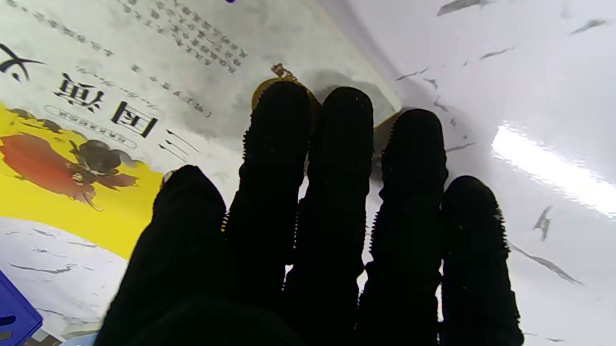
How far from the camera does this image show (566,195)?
0.365ft

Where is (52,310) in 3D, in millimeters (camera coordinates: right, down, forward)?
(-305, 165, 410)

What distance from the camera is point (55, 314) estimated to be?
0.410 m

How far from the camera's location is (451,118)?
0.362ft

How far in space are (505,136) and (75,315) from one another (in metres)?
0.463

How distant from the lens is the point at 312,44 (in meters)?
0.111

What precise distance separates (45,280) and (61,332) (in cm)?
14.5

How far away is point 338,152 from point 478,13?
55 mm

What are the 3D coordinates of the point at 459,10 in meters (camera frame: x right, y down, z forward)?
(0.043, -0.046, 0.092)

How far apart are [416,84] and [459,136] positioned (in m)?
0.024

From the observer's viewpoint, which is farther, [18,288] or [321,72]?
[18,288]

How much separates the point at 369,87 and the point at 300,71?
0.024m

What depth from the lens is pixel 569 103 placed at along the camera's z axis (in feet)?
0.312

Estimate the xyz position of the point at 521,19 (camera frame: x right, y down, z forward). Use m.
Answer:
(0.058, -0.042, 0.088)

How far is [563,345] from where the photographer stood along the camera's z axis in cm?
15.1

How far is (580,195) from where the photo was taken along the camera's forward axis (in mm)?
109

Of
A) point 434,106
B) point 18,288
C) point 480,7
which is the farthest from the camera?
point 18,288

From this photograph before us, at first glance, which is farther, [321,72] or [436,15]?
[321,72]

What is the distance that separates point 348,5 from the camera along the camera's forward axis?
0.102 metres

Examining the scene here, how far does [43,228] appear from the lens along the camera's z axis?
282 mm

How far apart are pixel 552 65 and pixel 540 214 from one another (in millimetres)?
55

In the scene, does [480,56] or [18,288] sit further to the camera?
[18,288]

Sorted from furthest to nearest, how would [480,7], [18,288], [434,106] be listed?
1. [18,288]
2. [434,106]
3. [480,7]
